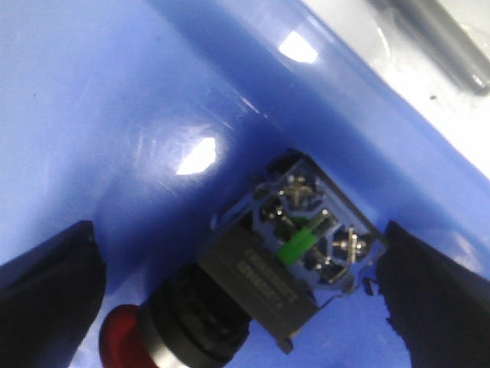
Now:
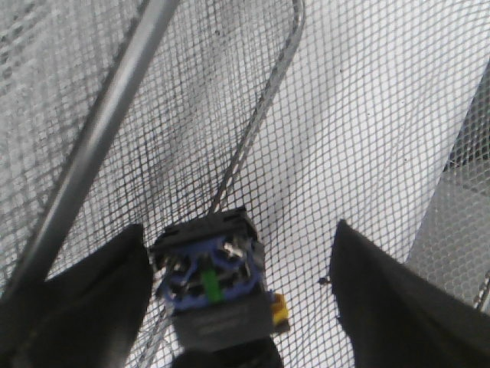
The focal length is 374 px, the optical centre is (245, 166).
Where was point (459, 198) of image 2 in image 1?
out of view
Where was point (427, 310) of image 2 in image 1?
on the gripper
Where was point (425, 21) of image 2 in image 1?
out of view
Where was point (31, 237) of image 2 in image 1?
out of view
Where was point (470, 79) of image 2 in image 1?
out of view
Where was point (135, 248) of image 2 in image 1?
on the gripper
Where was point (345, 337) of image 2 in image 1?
out of view
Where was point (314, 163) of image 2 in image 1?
out of view
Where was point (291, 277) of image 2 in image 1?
out of view
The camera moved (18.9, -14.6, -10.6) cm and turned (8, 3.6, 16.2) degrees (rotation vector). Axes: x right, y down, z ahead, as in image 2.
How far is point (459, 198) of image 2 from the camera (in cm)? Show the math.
In image 1: out of view, so can't triangulate
Estimated depth: about 25.4 cm
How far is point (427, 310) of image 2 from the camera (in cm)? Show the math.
In image 1: it moves with the camera, so can't triangulate
Estimated depth: about 7.2 cm
